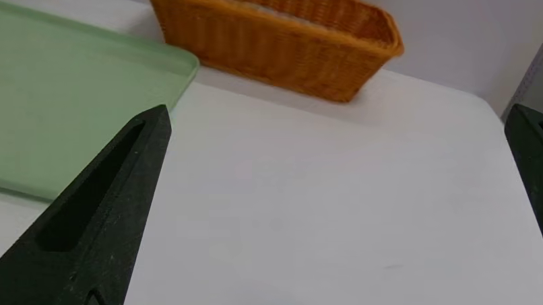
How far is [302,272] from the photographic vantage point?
27.9 centimetres

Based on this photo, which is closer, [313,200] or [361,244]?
[361,244]

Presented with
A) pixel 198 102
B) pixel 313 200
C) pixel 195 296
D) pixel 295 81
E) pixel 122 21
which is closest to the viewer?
pixel 195 296

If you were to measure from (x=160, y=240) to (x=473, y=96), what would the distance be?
0.535 meters

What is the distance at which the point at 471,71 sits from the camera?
635 mm

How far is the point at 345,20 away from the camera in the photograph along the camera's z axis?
598 millimetres

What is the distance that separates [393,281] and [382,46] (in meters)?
0.253

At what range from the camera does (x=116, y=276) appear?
8.7cm

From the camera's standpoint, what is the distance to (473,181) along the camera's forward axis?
42.0cm

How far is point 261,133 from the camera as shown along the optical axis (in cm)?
40.4

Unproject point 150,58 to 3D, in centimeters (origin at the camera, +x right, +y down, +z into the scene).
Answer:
(-12.9, -10.2, 47.5)

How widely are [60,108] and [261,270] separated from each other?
21.7 cm

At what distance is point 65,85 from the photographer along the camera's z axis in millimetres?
392

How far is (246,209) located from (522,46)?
0.515 metres

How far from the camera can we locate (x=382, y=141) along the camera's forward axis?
0.446 metres

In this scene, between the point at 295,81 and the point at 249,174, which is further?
the point at 295,81

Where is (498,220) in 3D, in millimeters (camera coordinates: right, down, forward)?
(200, 60, 374)

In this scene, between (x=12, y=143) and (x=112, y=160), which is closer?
(x=112, y=160)

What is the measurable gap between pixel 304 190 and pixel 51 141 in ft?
0.628

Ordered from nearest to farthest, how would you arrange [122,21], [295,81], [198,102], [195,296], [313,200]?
[195,296] < [313,200] < [198,102] < [295,81] < [122,21]

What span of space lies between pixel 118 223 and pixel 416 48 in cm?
61.8

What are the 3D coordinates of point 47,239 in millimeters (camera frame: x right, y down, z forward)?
(-38, 15, 78)

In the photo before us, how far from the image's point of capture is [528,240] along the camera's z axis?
0.360m
